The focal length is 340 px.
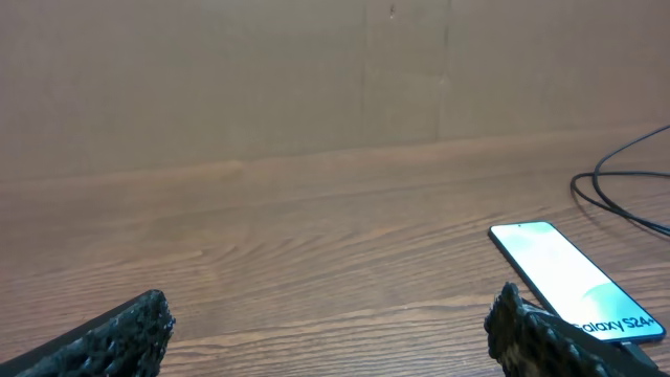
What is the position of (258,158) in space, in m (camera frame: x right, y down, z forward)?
(-0.141, -0.055, 0.615)

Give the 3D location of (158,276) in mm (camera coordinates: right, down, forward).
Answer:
(-186, 92, 355)

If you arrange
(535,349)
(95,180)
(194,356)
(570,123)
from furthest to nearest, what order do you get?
1. (570,123)
2. (95,180)
3. (194,356)
4. (535,349)

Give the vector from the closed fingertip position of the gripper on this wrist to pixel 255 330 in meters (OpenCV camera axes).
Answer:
(-0.068, 0.089, 0.198)

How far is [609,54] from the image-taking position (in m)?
0.640

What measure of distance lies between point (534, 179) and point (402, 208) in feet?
0.729

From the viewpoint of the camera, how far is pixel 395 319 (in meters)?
0.298

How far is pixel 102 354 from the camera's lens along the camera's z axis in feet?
0.228

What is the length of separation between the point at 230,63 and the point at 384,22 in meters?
0.258

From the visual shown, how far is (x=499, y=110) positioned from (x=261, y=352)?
0.609m

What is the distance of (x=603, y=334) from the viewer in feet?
0.880

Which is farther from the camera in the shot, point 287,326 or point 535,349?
point 287,326

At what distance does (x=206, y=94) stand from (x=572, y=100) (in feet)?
2.277

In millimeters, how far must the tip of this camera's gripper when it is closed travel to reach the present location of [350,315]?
223

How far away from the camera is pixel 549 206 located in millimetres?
445

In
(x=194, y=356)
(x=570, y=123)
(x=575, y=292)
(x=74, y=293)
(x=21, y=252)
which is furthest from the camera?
(x=570, y=123)

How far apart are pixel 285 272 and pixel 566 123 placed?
66.9cm

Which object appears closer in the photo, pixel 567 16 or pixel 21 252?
pixel 21 252

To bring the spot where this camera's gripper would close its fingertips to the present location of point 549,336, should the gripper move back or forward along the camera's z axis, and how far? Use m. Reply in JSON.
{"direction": "back", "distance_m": 0.022}

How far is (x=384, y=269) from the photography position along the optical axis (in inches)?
13.90

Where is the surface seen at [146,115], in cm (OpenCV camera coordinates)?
(-31.4, -12.1, 55.9)

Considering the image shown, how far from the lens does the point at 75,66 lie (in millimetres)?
510

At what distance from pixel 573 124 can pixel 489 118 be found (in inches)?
7.72

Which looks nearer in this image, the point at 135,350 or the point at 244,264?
the point at 135,350

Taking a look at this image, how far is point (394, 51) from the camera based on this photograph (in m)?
0.577

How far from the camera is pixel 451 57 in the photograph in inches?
23.44

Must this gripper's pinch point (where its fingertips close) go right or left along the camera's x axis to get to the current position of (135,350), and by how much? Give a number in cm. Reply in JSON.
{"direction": "left", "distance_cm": 4.7}
